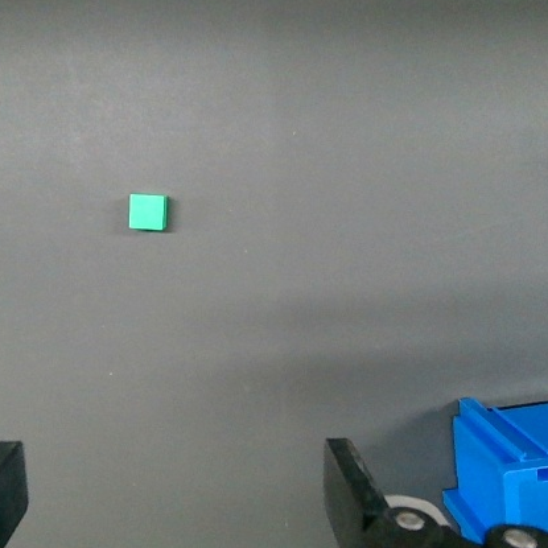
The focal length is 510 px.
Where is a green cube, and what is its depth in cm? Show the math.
Location: (147, 209)
Endpoints: (130, 212), (167, 212)
Size in the image = 167 − 130 = 37 px
Real size ≈ 4.0 cm
Depth = focal length × real size ÷ size in the image = 510 × 4.0 ÷ 37 = 55.1 cm
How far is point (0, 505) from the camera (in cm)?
13.4
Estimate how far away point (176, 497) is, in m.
0.620
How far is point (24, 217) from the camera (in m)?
0.567
